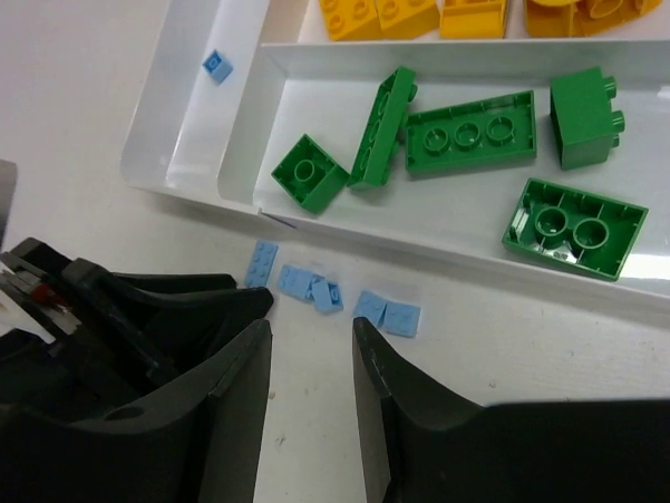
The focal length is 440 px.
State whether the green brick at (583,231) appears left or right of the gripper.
Right, judging by the image.
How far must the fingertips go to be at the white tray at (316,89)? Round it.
It's 0.19 m.
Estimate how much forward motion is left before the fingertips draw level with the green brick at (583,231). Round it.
That'd be 0.05 m.
